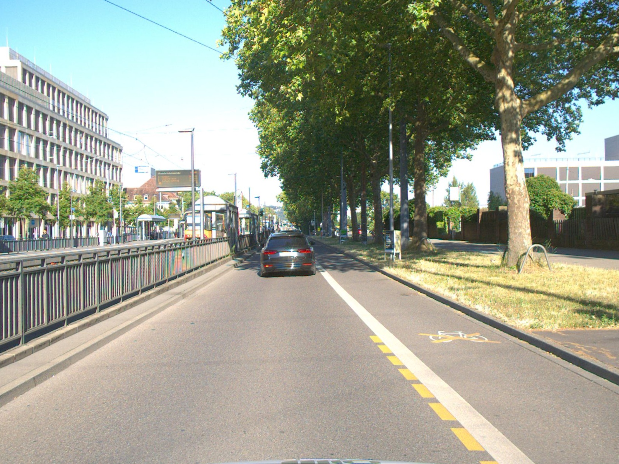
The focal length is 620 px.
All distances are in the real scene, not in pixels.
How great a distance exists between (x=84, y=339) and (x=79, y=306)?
0.98m

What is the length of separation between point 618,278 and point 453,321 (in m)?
6.66

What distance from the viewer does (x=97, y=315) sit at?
9.91 metres

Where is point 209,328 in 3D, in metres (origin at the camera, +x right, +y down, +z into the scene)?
(-1.58, 1.46, 9.87)

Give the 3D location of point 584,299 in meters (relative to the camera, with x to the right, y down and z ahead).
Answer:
(5.06, 1.19, 11.61)

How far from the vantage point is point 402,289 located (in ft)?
51.9

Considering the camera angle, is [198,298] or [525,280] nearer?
[198,298]

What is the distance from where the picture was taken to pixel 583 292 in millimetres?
12663

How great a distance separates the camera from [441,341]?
870 centimetres

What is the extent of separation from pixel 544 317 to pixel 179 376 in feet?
19.7

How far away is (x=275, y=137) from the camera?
4709cm

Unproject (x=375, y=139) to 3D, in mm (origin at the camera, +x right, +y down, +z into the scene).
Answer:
(4513, -6088, 42989)

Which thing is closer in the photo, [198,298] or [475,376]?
[475,376]

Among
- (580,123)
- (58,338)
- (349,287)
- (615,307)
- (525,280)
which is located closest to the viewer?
(58,338)

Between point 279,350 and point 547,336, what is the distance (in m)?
3.66

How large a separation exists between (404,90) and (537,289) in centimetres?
1528

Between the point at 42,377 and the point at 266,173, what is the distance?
3874 cm

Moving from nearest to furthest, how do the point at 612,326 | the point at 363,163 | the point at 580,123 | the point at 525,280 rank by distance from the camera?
the point at 612,326
the point at 525,280
the point at 580,123
the point at 363,163

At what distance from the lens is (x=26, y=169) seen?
2754 inches

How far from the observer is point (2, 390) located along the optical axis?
221 inches

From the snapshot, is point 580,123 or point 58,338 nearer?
point 58,338

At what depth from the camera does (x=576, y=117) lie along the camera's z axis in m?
31.0

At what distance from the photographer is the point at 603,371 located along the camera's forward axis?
22.5ft
